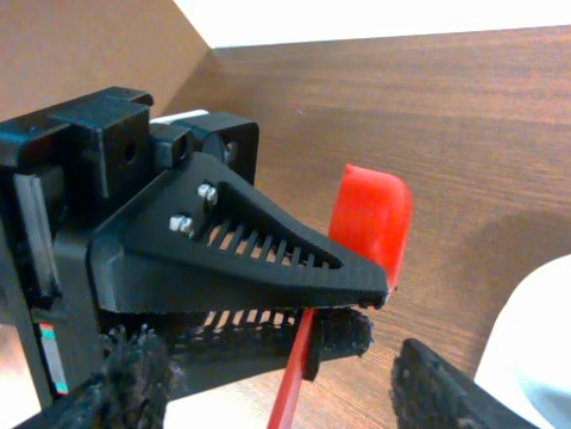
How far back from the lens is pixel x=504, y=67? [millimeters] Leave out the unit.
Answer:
458
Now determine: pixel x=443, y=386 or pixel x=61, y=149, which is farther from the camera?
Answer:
pixel x=61, y=149
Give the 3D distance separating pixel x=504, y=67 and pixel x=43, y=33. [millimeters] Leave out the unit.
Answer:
714
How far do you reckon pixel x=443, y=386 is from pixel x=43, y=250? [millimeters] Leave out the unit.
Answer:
95
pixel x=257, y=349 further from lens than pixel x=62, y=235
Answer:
yes
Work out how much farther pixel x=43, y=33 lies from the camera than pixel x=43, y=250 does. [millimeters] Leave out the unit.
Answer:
554
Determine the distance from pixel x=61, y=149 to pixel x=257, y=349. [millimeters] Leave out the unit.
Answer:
79
